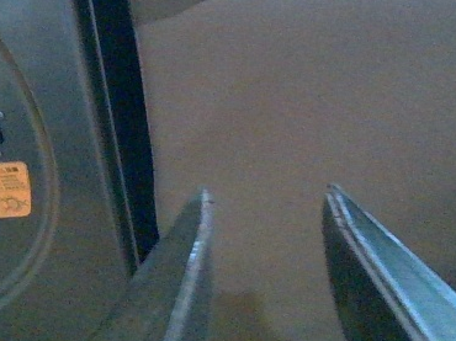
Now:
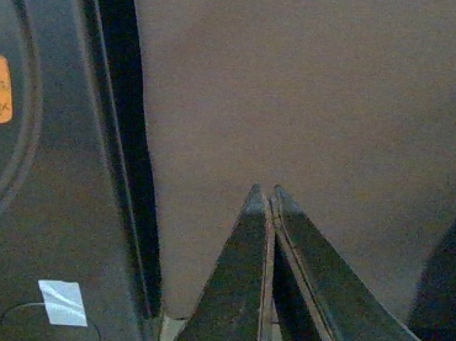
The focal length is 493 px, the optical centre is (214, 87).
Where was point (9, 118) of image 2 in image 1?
[28, 213]
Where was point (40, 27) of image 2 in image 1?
[58, 138]
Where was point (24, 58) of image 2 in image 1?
[42, 163]
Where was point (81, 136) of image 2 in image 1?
[97, 227]
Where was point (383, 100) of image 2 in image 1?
[383, 196]
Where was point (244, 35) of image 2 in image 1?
[251, 141]
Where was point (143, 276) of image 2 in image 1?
out of view
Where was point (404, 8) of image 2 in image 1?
[402, 121]
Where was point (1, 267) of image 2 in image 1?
[20, 337]
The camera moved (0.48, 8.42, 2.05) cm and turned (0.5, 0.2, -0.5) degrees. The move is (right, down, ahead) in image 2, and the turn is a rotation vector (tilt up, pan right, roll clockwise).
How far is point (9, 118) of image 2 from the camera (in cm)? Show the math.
Same point in image 1: (28, 213)
Lens distortion: small
With the camera's turn undone = (28, 213) rotated by (-0.5, -0.2, 0.5) degrees = (24, 216)
Parallax in y = 216 − 118 = 98 px
Pixels from centre = 216 − 87 = 129 px
Depth = (focal length × move down − pixels from centre × move ahead) / parallax = (493 × 8.42 − 129 × 2.05) / 98 = (4151.06 − 264.45) / 98 = 3886.61 / 98 = 39.7 cm
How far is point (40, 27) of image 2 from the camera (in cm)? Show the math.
Same point in image 1: (58, 138)
Lens distortion: small
With the camera's turn undone = (58, 138) rotated by (-0.5, -0.2, 0.5) degrees = (55, 141)
Parallax in y = 141 − 27 = 114 px
Pixels from centre = 141 − 87 = 54 px
Depth = (focal length × move down − pixels from centre × move ahead) / parallax = (493 × 8.42 − 54 × 2.05) / 114 = (4151.06 − 110.7) / 114 = 4040.36 / 114 = 35.4 cm
